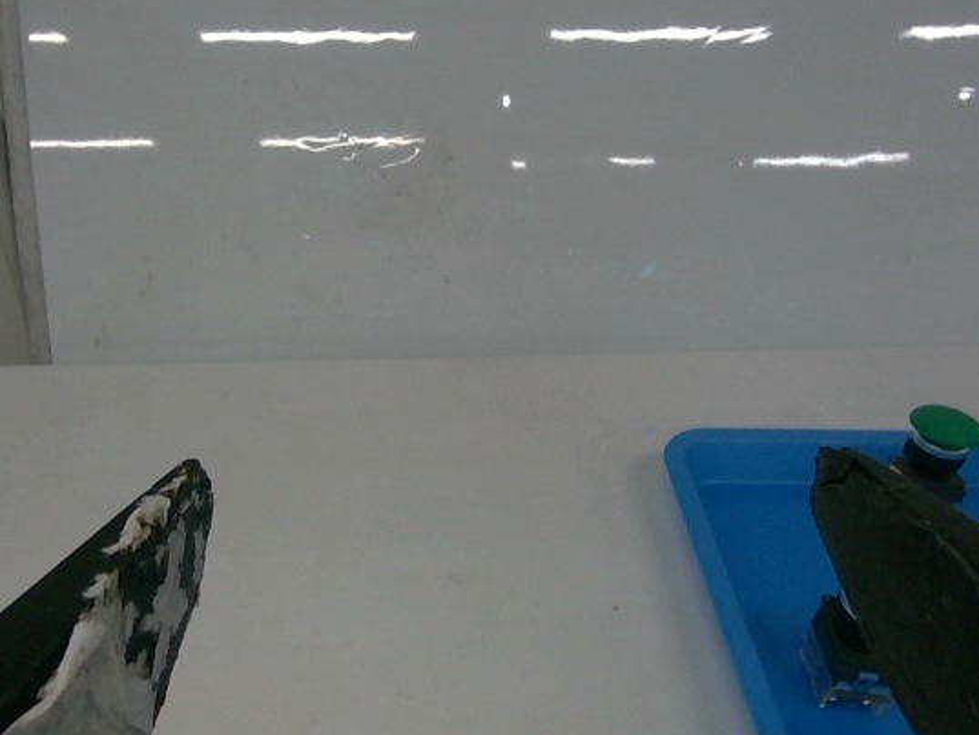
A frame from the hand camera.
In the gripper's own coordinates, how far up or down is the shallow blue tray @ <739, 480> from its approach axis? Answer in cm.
The gripper's vertical error to the shallow blue tray @ <739, 480>, expressed in its own frame, is 27.4 cm down.
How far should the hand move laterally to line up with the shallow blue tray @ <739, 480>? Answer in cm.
I'd say 18.4 cm to the right.
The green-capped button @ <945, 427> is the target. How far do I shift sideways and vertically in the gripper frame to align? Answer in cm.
Move the gripper 27.5 cm to the right and 19.8 cm down.
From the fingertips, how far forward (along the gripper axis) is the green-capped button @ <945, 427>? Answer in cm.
Approx. 25.0 cm.
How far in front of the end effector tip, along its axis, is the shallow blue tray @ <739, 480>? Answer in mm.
About 288 mm, forward only.
